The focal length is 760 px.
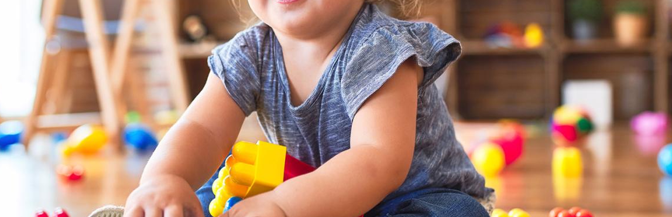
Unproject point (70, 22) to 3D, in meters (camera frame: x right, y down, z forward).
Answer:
(-1.09, -0.35, 3.11)

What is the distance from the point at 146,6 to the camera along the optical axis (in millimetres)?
3272

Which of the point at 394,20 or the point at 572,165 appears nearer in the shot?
the point at 394,20

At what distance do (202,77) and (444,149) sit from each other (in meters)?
3.39

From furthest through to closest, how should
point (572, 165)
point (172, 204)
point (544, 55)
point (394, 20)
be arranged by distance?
point (544, 55) > point (572, 165) > point (394, 20) > point (172, 204)

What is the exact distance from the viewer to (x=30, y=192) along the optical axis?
1408 mm

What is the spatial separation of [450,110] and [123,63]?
175 cm

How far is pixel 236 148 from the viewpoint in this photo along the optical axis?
65cm

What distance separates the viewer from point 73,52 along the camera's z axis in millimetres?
2662

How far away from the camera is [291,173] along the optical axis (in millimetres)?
707

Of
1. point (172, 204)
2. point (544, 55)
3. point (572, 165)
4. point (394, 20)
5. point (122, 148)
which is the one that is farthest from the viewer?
point (544, 55)

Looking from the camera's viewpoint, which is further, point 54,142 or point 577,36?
point 577,36

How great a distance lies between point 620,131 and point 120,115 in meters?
1.86

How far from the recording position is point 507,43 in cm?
354

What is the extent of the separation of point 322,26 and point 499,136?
1.35 m

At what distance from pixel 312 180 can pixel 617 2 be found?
3.41m

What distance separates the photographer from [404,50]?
0.72 metres

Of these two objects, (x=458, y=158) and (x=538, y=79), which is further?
(x=538, y=79)

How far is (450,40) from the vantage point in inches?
30.6

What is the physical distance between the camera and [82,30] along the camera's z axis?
9.75 feet

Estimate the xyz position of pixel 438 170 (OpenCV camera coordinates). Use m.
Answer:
(0.11, 0.07, 0.83)

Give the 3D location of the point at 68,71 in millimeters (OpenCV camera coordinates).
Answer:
(-1004, -137, 2838)

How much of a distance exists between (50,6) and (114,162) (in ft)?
2.01
